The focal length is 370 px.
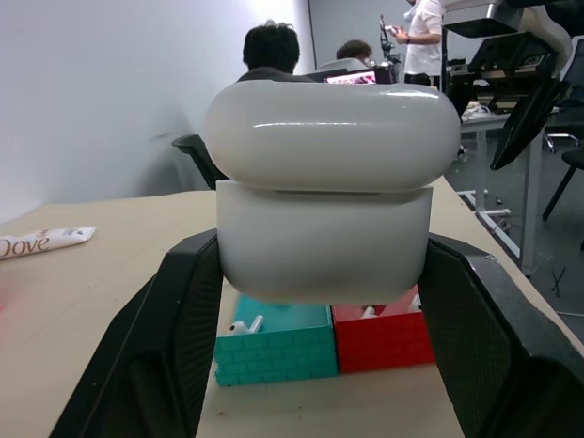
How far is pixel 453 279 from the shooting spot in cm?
7.7

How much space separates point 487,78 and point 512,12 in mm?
49

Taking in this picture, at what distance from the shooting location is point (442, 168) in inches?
3.12

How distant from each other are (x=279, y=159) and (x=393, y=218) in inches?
1.14

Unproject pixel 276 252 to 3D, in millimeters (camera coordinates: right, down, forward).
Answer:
(-4, 8, 86)

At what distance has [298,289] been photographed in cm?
8.9

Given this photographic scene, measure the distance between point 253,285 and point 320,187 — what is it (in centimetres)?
2.9

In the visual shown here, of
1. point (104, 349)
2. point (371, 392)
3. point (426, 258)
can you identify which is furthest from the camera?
point (371, 392)

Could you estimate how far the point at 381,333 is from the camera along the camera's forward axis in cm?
21.8

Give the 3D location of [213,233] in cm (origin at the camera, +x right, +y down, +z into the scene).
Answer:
(-2.0, 0.4, 9.5)

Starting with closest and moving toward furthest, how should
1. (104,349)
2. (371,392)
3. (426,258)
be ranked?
(104,349), (426,258), (371,392)

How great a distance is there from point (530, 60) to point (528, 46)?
0.010 m

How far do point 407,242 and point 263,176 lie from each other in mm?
36

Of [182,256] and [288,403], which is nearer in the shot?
[182,256]

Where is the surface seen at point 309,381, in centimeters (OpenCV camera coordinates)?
(1.1, 10.2, 23.1)

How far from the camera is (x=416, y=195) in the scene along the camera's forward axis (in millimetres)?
85

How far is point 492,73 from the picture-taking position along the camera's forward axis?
284 millimetres

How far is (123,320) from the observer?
65 millimetres

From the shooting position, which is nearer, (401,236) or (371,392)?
(401,236)

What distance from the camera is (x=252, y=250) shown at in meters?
0.087

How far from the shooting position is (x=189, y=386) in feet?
0.225

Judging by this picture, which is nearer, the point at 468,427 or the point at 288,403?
the point at 468,427

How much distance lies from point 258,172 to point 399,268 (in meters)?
0.039
